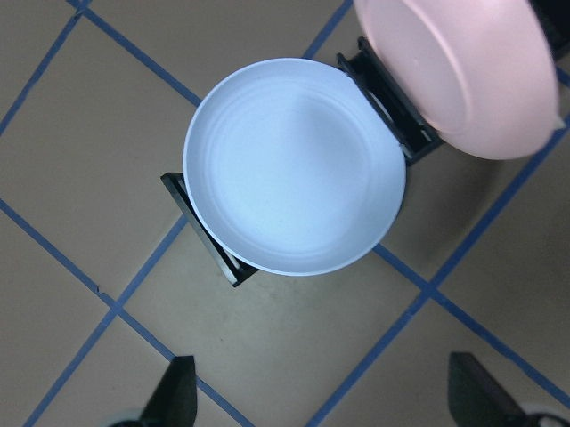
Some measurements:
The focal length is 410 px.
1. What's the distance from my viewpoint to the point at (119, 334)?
Around 46.5 centimetres.
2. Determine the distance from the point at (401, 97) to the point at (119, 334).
Around 38.6 centimetres.
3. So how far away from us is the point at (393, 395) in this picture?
Around 42.4 centimetres.
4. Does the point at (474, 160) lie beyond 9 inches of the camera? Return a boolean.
True
